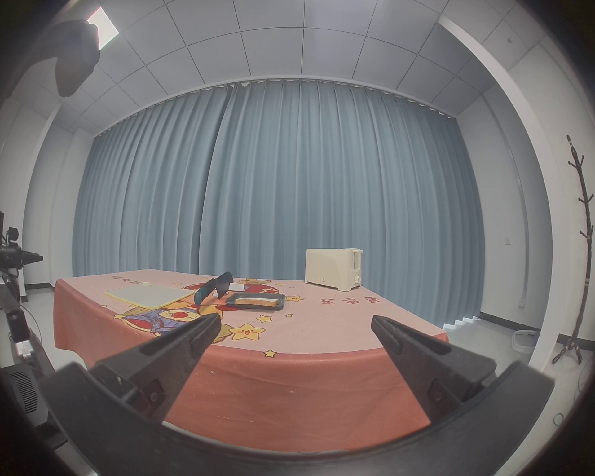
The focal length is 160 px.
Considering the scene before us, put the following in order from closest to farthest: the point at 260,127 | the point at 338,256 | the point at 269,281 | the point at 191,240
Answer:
1. the point at 338,256
2. the point at 269,281
3. the point at 191,240
4. the point at 260,127

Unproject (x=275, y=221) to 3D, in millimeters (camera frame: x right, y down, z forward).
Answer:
(-177, -131, 1275)

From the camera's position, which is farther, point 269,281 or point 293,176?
point 293,176

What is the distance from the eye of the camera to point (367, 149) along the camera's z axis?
1.33 m

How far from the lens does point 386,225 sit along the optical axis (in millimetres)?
1284

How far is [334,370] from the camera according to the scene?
0.603 feet

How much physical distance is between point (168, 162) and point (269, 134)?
1.09 metres

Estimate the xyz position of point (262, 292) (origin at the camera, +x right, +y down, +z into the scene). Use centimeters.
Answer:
(-12.3, 18.9, 53.7)

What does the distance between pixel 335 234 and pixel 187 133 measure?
185.6 centimetres

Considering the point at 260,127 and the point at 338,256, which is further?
the point at 260,127

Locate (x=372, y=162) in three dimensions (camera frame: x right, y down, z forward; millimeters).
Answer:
(694, -705, 1330)

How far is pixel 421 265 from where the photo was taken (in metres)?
1.27

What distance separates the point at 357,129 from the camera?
4.401 ft

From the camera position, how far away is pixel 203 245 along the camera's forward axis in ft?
4.01

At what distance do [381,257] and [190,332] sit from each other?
1446 mm

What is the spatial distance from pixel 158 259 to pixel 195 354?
175.9 cm

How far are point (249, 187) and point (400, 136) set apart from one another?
1623 mm

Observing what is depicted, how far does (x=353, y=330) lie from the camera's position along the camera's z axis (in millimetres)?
271

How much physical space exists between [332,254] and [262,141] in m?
1.28

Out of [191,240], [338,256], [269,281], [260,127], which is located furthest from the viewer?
[260,127]

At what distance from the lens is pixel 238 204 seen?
4.313ft

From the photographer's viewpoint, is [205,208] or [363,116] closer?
[205,208]

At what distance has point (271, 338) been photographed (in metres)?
0.24
